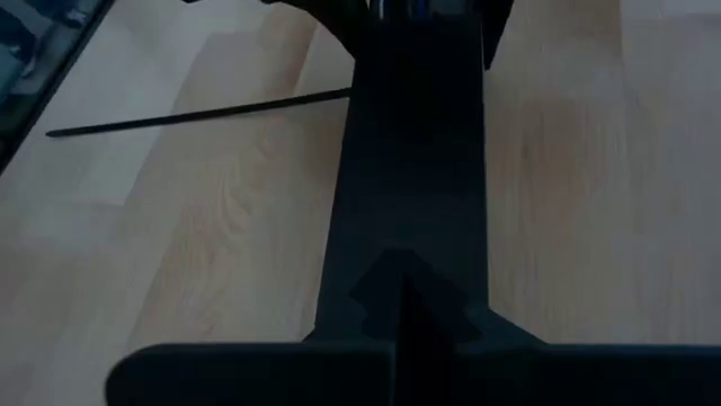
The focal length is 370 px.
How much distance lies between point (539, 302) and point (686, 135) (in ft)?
0.27

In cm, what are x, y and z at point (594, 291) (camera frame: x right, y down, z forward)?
(8.0, 3.0, 12.4)

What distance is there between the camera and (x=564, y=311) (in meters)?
0.12

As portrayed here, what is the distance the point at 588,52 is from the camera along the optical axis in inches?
6.01

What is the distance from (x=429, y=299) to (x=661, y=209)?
0.11 metres

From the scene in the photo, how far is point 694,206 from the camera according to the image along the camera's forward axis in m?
0.12

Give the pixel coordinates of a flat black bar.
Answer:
(411, 169)

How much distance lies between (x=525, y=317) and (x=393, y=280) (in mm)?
70

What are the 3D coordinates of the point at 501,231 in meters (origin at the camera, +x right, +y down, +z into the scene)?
(0.053, 0.010, 0.138)

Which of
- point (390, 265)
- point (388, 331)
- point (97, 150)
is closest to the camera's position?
point (388, 331)

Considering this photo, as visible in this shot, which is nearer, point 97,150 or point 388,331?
point 388,331

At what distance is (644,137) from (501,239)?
0.219 feet

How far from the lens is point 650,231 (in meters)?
0.13

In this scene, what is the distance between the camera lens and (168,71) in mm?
206

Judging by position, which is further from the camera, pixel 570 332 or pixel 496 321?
pixel 570 332

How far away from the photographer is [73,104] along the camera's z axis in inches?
8.51

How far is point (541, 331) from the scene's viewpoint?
0.12m

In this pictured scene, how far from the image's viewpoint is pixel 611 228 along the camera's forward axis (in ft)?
0.42
